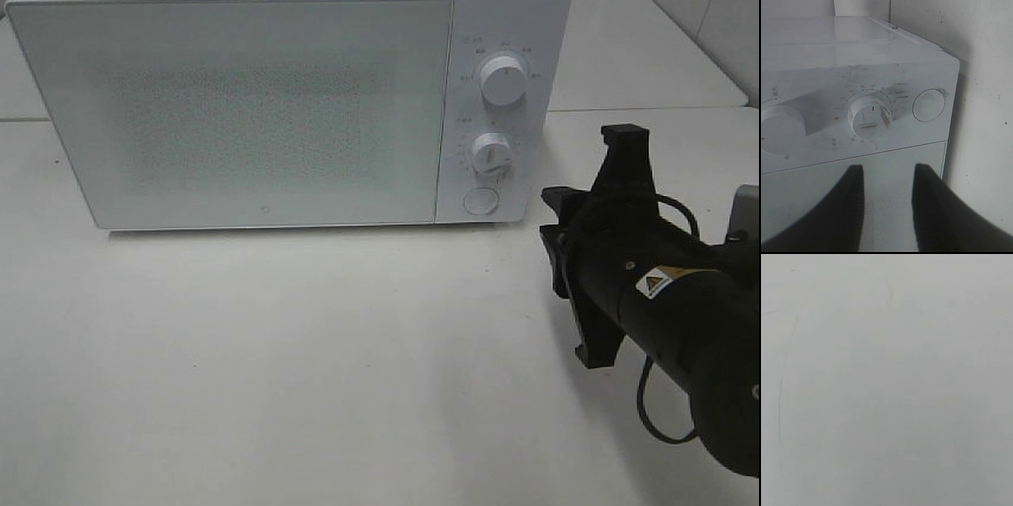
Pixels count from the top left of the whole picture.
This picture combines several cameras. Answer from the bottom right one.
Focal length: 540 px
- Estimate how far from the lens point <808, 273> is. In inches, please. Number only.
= 19.1
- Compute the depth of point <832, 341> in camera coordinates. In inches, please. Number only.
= 17.5
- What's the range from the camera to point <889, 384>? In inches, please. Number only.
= 16.6
